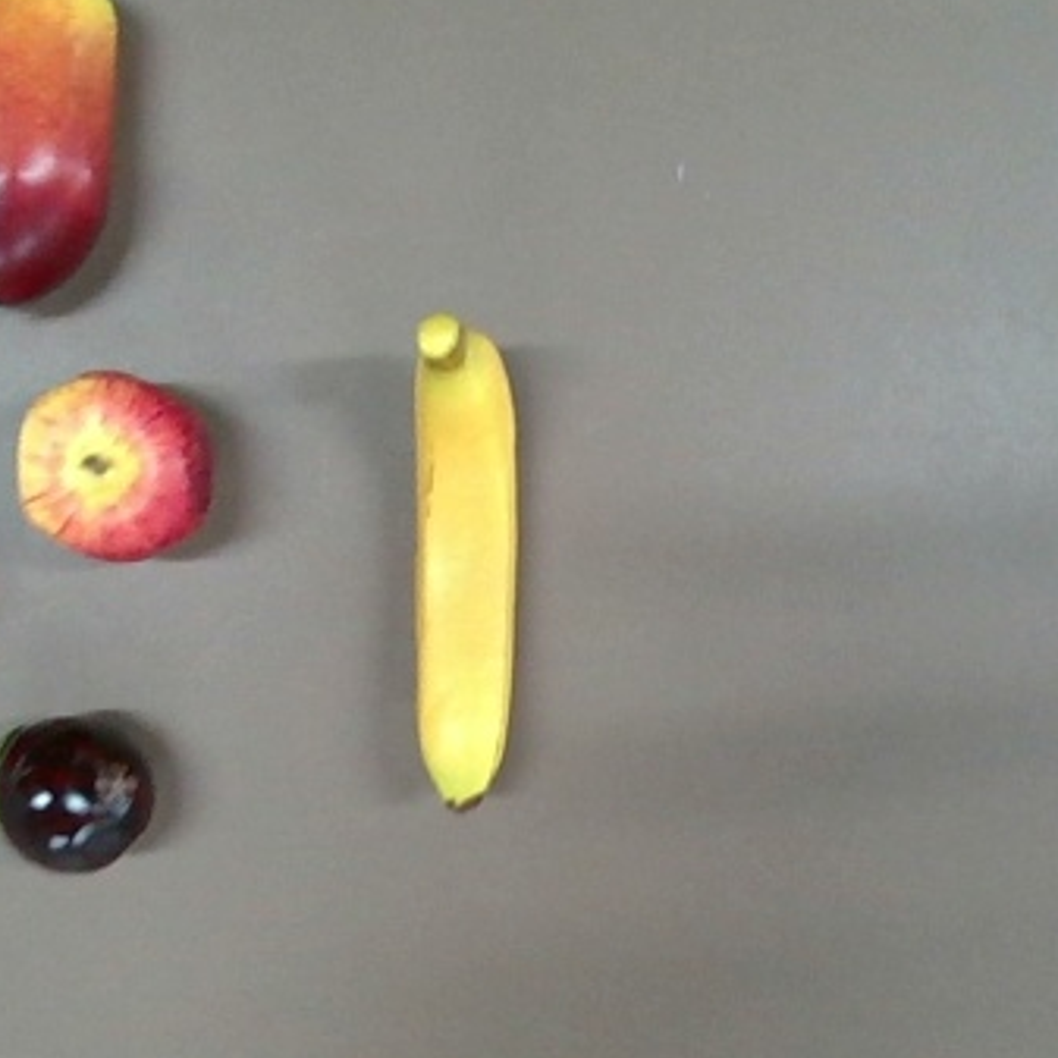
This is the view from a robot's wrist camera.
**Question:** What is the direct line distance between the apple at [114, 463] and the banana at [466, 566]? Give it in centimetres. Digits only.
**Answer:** 13.1

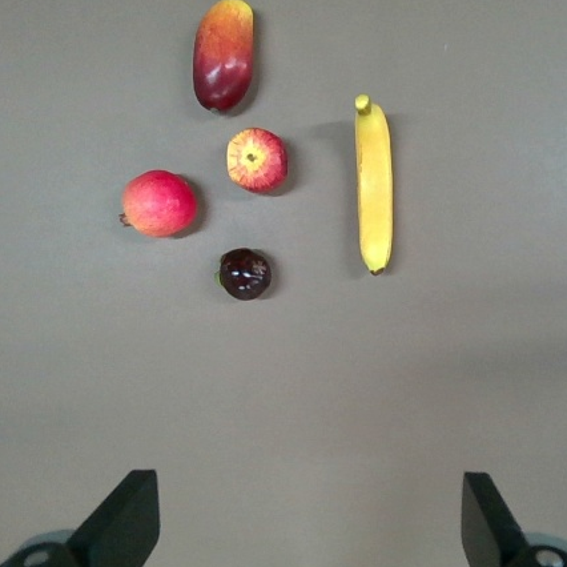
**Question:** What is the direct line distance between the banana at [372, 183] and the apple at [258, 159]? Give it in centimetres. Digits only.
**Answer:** 12.6

